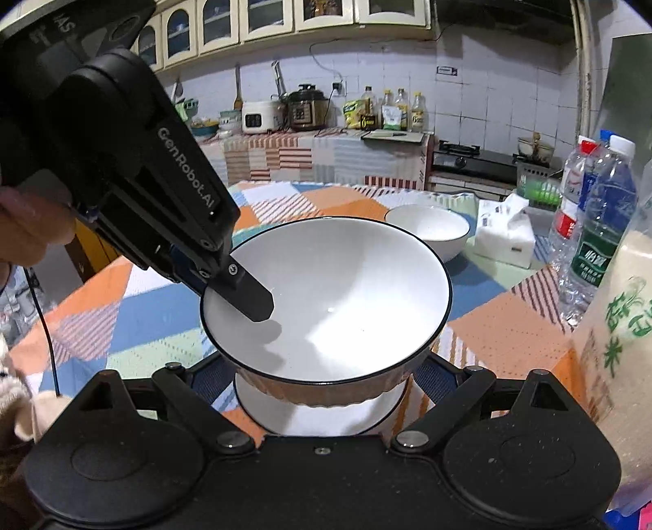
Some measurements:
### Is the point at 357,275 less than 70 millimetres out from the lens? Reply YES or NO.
NO.

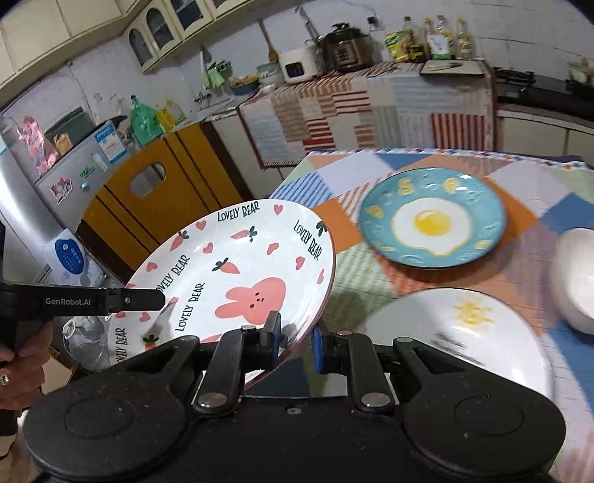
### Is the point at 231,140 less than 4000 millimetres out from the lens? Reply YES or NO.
YES.

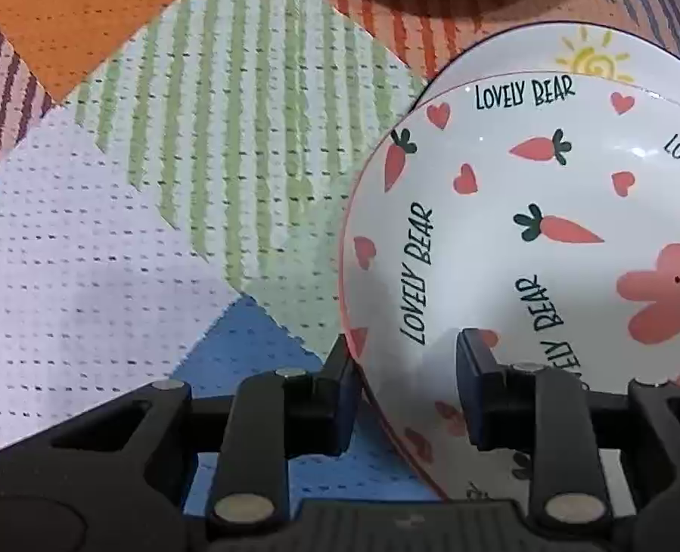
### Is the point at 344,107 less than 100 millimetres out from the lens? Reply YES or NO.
NO.

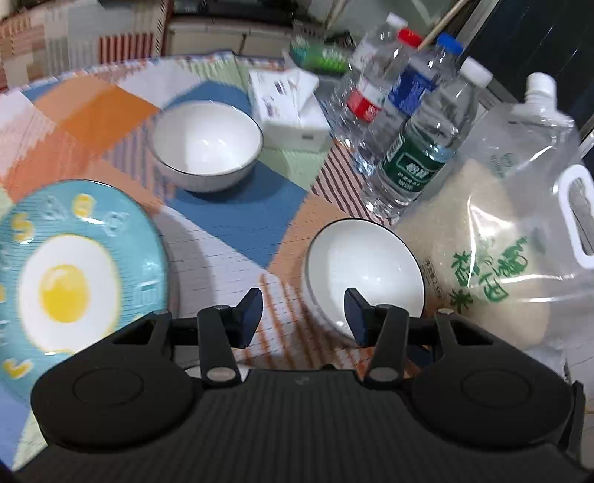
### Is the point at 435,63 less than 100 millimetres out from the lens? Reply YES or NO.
NO.

